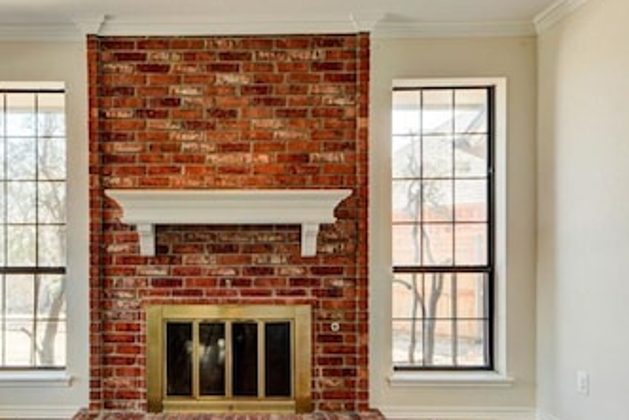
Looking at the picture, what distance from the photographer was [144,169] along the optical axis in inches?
148

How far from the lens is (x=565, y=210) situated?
3855mm

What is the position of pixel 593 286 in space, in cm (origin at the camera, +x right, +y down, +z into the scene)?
(157, 46, 355)

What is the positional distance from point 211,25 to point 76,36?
0.91 m

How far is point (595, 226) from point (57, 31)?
3541 mm

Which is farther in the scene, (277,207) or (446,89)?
(446,89)

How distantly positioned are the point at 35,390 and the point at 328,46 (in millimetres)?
3037

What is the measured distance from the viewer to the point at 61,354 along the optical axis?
3699 millimetres

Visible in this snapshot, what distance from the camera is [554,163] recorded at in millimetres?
3994

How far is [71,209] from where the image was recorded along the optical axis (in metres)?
3.67

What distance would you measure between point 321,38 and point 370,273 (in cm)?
160

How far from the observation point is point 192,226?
12.4ft

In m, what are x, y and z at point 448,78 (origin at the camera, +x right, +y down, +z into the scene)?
(0.85, -0.86, 4.15)

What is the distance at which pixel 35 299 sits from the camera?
3713mm

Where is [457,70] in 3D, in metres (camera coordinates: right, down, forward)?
(0.92, -0.91, 4.16)

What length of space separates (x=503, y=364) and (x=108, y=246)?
2.78 m

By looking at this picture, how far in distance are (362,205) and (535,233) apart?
3.84 feet

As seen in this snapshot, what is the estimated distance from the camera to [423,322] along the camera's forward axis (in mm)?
4104

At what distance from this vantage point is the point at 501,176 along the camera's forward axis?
4.18m
